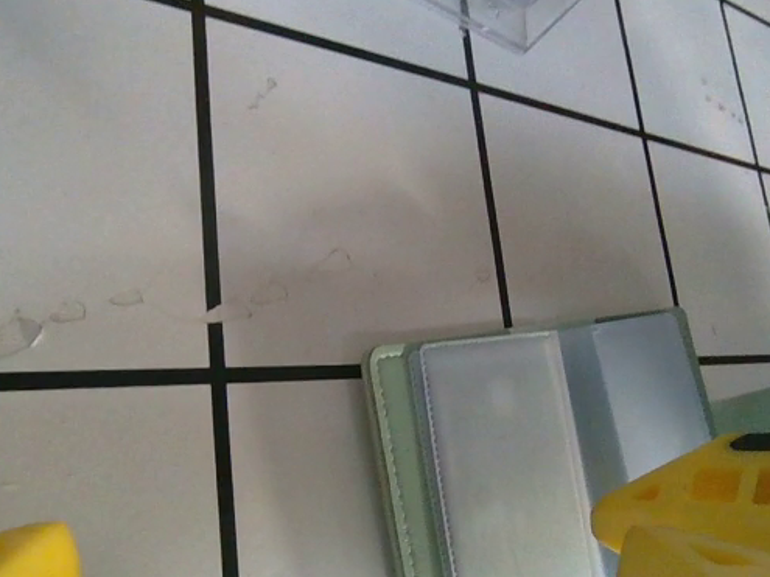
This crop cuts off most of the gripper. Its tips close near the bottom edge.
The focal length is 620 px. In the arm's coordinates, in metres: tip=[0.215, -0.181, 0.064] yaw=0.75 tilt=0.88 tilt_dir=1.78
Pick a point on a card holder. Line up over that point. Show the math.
Card holder: at (528, 484)
Where the gripper would land: (215, 534)
Offset right in the picture ≈ 0.089 m
Offset up in the picture ≈ 0.012 m
Picture right, in the arm's axes = (cos(yaw), sin(yaw)) = (cos(0.75), sin(0.75)) = (0.732, 0.682)
Picture up, in the arm's axes = (-sin(yaw), cos(yaw)) = (-0.682, 0.732)
Move = offset right * picture right + offset up * picture up = 0.089 * (0.732, 0.682) + 0.012 * (-0.682, 0.732) = (0.057, 0.069) m
Goal = tip + move = (0.215, -0.181) + (0.057, 0.069) = (0.272, -0.112) m
Length of the move = sqrt(0.057^2 + 0.069^2) = 0.089 m
Lined up already (within 0.02 m)? 0.089 >= 0.02, so no
